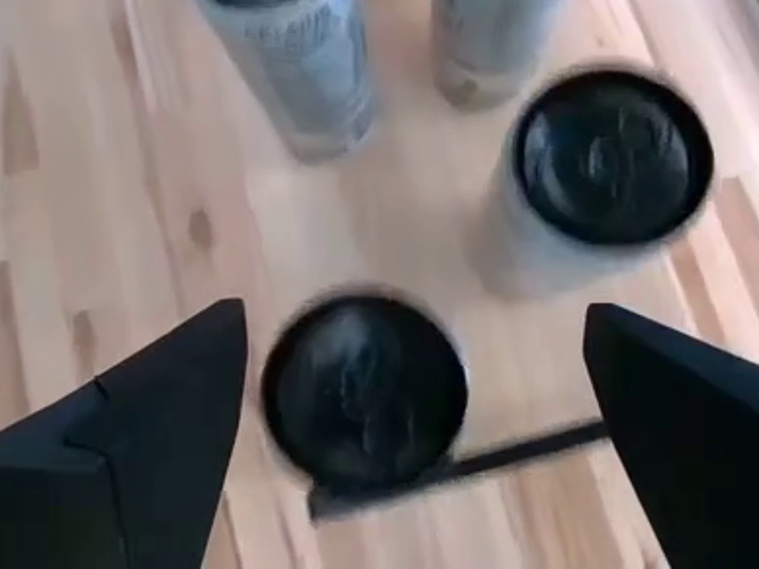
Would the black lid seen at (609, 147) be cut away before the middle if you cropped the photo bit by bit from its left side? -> No
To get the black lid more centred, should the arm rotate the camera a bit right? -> Yes
